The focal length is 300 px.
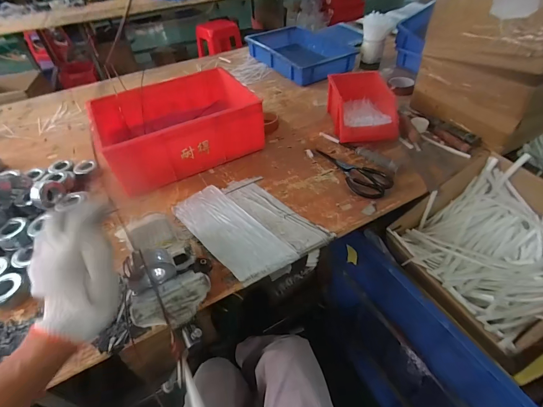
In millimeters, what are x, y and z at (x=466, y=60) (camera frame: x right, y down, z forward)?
(484, -354, 746)

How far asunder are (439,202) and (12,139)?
134.9cm

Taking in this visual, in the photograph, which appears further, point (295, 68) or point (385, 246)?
point (295, 68)

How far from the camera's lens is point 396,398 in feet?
2.957

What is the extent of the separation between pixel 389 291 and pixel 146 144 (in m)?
0.650

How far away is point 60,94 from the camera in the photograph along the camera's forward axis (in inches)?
51.95

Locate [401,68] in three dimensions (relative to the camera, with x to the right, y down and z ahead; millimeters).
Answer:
(531, -552, 1232)

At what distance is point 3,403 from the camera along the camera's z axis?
0.901ft

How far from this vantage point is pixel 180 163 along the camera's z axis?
0.757m

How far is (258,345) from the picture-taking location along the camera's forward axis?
800 mm

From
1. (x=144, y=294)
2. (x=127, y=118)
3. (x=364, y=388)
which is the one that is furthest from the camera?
(x=364, y=388)

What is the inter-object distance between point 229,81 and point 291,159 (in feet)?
1.054

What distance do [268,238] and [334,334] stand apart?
0.735 m

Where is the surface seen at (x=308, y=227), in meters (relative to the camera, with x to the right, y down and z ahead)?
(0.080, 0.051, 0.638)

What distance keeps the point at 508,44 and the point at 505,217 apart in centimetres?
38.4

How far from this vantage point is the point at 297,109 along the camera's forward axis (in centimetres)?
103.2

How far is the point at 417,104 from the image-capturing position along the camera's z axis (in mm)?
926

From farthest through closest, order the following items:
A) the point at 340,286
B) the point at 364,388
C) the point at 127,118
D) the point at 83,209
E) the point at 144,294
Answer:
1. the point at 364,388
2. the point at 340,286
3. the point at 127,118
4. the point at 144,294
5. the point at 83,209

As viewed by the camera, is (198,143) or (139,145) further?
(198,143)

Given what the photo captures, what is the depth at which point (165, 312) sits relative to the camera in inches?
15.72

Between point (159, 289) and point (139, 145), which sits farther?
point (139, 145)

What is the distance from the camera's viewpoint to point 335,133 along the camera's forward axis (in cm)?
88.3

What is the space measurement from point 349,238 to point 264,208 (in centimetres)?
26.5
